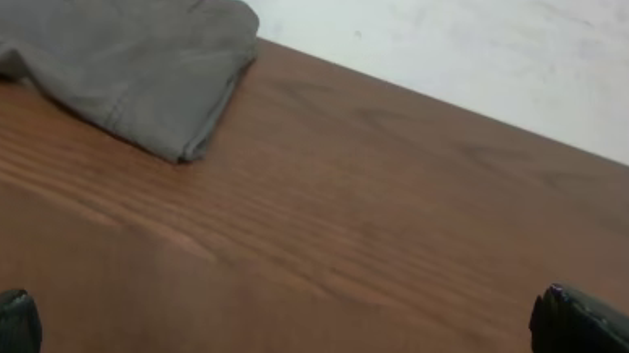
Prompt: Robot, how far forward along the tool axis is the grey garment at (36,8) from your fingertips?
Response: 14.0 in

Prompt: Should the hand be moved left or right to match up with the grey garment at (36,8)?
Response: Left

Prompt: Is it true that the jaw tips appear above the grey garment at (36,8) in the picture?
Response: No

